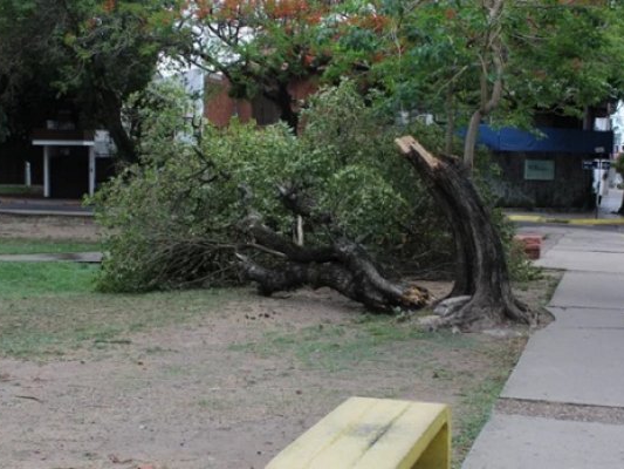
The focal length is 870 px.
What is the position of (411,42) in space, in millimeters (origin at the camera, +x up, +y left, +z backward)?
(2530, -1315, -11578)

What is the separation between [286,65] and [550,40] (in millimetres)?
10228

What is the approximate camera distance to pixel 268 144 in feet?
41.8

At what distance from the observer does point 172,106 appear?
1365 cm

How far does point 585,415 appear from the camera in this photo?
616 cm

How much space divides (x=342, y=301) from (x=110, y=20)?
12013 millimetres

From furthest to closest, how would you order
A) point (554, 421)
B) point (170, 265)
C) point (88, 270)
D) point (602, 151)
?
point (602, 151) → point (88, 270) → point (170, 265) → point (554, 421)

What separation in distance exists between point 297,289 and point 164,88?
428cm

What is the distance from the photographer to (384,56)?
13.1 m

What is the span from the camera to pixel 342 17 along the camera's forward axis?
14425 mm

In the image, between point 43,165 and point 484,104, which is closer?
point 484,104

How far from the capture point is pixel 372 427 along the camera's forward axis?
415 centimetres

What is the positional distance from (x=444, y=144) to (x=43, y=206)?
28511 millimetres

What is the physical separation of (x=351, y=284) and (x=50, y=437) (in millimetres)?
5870

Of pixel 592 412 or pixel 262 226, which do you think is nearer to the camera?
pixel 592 412

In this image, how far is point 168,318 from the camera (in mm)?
9966

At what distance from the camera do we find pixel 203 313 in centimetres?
1023

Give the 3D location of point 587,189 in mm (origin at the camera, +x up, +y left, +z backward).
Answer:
(2077, -12674, -40499)

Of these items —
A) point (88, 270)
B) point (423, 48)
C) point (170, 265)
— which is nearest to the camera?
point (423, 48)

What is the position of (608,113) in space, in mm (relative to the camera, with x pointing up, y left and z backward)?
(5687, -13899, -41270)

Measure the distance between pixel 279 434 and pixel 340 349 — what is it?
111 inches

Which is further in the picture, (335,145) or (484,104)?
(335,145)

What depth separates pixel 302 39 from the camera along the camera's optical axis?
1901cm
